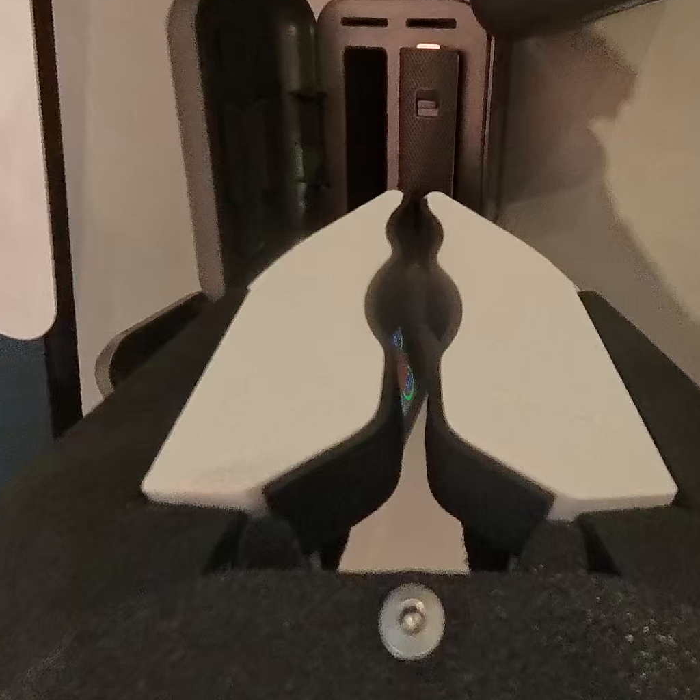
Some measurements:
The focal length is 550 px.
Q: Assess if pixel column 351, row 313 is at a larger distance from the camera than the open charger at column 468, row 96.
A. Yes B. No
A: B. No
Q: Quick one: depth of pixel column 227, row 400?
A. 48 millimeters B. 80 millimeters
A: B. 80 millimeters
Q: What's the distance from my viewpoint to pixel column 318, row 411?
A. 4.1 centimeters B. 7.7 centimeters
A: B. 7.7 centimeters
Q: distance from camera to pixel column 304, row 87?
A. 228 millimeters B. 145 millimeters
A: B. 145 millimeters
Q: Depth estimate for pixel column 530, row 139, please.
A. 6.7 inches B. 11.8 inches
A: A. 6.7 inches
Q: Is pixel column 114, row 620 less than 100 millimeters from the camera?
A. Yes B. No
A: A. Yes
